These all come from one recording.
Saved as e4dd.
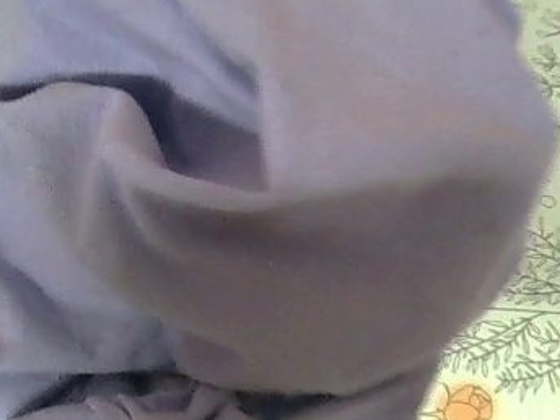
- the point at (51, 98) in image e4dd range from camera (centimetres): 14.6
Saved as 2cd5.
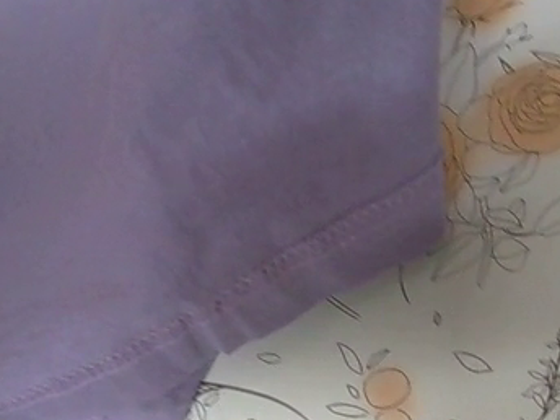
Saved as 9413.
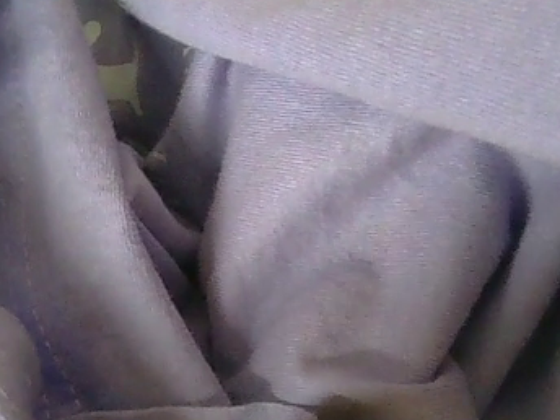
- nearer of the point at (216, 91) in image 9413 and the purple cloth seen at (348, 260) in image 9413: purple cloth seen at (348, 260) in image 9413
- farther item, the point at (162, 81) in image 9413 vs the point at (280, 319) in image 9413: point at (162, 81) in image 9413
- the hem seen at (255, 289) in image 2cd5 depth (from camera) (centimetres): 17.6
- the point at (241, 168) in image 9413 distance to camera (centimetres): 11.4
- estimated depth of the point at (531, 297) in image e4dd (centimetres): 25.4
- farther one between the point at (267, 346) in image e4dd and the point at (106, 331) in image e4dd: point at (106, 331) in image e4dd
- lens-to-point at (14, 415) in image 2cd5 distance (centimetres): 18.7
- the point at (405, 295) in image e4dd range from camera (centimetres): 12.9
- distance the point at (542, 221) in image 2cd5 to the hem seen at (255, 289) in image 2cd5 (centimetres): 8.0
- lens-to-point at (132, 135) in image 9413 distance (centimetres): 15.4
